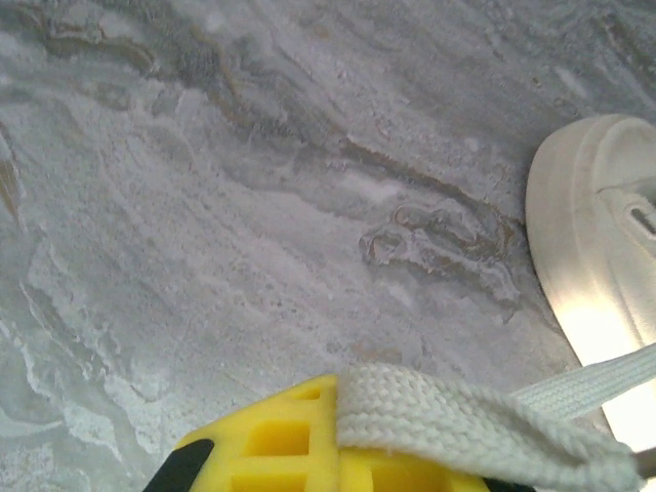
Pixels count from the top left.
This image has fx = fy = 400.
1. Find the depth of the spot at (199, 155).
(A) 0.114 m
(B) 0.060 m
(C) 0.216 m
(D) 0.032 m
(C) 0.216 m
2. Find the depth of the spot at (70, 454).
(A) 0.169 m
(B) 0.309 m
(A) 0.169 m
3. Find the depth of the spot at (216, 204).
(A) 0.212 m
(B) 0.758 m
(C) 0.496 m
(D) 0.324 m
(A) 0.212 m
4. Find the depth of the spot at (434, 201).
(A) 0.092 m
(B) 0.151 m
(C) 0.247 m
(C) 0.247 m
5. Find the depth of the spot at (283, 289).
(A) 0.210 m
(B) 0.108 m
(A) 0.210 m
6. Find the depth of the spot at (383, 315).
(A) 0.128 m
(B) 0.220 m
(B) 0.220 m
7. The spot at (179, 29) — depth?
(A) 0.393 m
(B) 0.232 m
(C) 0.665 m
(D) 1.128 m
(B) 0.232 m
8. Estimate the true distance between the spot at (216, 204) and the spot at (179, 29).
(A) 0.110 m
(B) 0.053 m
(A) 0.110 m
